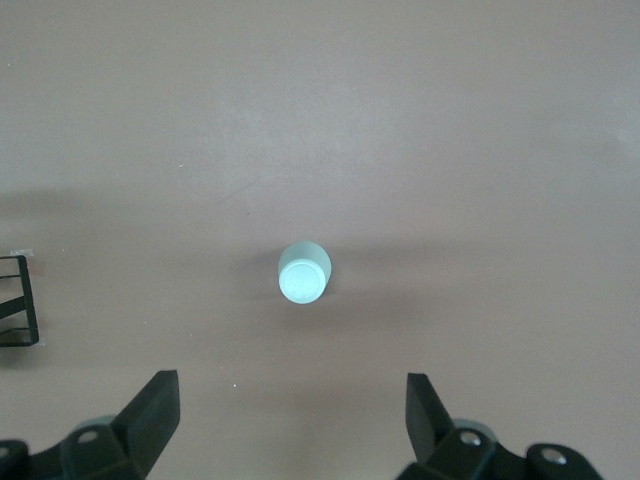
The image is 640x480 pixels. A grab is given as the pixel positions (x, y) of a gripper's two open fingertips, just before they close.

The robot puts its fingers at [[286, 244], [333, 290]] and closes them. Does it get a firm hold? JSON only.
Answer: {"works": true}

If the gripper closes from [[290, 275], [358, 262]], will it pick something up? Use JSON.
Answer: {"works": false, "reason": "finger_hits_object"}

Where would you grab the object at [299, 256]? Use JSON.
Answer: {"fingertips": [[274, 267], [334, 276]]}

